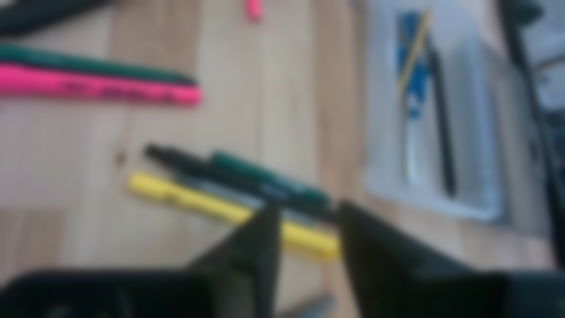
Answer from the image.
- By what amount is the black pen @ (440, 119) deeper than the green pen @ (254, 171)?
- 10.2 cm.
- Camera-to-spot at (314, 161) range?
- 20.3 cm.
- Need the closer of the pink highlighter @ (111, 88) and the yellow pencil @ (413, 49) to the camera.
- The pink highlighter.
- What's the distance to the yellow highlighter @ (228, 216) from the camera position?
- 15.5 cm.
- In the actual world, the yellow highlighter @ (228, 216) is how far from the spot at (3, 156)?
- 9.9 cm.
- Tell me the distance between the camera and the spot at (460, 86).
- 29.8 cm.
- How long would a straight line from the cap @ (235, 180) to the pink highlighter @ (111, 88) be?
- 7.6 cm.
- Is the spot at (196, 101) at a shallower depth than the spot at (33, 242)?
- Nope.
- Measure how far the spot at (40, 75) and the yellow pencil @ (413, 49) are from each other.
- 27.4 cm.
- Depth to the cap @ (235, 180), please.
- 16.0 cm.
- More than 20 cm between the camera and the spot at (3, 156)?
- Nope.
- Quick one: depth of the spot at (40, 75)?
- 12.2 cm.
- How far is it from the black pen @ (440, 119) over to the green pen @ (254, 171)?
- 20.0 cm.
